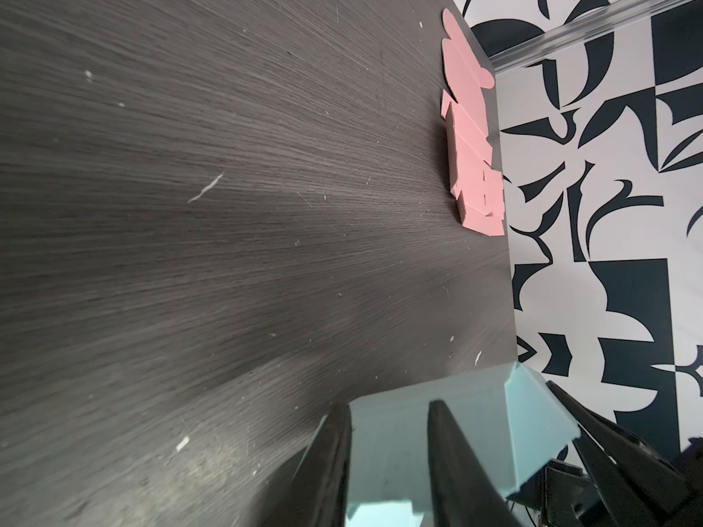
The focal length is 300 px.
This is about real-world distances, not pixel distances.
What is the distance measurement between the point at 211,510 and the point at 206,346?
76 mm

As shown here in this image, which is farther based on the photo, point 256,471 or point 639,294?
point 639,294

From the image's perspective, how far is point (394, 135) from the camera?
0.301 meters

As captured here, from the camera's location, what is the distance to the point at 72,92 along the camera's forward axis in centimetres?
12.7

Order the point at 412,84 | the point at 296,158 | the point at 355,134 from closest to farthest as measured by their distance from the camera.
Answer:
1. the point at 296,158
2. the point at 355,134
3. the point at 412,84

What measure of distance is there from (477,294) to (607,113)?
1.615 ft

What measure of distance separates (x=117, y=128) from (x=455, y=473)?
17.1cm

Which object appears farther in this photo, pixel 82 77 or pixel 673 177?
pixel 673 177

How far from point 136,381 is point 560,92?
0.852m

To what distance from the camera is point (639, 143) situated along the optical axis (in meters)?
0.532

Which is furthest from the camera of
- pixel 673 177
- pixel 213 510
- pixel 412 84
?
pixel 673 177

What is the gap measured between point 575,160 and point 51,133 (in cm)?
80.8

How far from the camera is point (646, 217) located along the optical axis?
536mm

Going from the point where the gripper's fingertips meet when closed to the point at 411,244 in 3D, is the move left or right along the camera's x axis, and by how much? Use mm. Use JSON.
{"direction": "right", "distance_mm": 57}

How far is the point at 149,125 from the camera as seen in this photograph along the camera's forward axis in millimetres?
145

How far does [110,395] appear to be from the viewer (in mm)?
134

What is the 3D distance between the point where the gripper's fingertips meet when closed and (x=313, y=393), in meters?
0.126

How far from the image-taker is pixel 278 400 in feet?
0.627

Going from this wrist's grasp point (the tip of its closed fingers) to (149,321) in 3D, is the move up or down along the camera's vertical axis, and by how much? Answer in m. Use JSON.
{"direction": "up", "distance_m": 0.023}

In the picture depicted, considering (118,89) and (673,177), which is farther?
(673,177)

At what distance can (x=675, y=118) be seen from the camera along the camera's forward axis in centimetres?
49.1

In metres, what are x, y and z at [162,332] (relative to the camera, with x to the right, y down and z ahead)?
(-0.084, 0.029, 0.148)

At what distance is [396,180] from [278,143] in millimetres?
141

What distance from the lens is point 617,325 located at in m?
0.587

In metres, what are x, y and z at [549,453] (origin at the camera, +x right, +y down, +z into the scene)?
(0.088, 0.079, 0.124)

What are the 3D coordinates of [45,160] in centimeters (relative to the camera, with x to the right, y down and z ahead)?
(-11.1, -3.6, 12.2)

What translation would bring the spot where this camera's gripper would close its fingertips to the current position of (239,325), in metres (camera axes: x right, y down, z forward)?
(-0.072, -0.015, 0.078)
